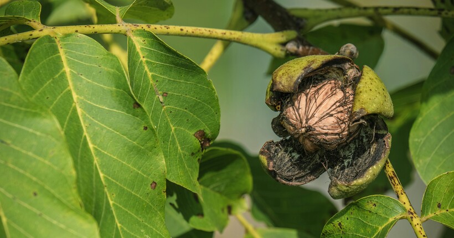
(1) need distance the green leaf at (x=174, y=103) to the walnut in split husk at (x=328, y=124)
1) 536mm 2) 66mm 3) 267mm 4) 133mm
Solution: 2
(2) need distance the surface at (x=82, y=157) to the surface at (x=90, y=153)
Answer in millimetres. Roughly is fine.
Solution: 4mm
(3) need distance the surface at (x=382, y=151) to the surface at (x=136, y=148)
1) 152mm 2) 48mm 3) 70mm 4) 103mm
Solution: 4
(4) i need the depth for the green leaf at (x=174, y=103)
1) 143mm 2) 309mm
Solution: 2
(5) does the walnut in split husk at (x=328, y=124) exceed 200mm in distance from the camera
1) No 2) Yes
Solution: 2
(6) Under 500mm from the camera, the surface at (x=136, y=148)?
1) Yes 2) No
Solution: 1
